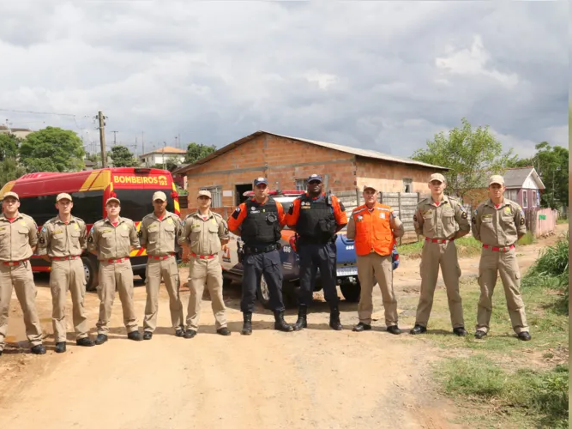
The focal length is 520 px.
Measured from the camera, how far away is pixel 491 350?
5757mm

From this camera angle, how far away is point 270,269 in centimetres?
680

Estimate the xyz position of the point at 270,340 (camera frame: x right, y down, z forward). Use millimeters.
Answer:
(-195, 1551, 6375)

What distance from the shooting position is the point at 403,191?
2105cm

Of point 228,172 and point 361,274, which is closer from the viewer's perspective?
point 361,274

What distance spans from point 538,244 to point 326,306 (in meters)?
15.0

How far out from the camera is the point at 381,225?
6632 millimetres

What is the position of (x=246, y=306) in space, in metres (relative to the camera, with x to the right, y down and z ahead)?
(-0.52, 1.21, 6.75)

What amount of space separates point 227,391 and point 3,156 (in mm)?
66411

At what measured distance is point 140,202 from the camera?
33.8 ft

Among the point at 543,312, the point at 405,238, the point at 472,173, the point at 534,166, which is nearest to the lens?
the point at 543,312

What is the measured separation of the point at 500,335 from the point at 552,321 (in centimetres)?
106

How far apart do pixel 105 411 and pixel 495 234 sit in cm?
464

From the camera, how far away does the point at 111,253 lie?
20.7ft

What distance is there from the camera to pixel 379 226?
663 cm

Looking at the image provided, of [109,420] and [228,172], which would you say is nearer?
[109,420]

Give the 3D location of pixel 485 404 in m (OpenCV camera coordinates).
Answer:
(1.60, 1.53, 4.30)

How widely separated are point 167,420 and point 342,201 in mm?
12984

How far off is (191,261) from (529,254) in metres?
13.5

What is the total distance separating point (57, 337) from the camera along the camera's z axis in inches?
233

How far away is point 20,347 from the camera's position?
601cm

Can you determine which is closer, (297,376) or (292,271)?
(297,376)

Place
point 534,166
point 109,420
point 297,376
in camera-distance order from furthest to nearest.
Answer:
point 534,166
point 297,376
point 109,420
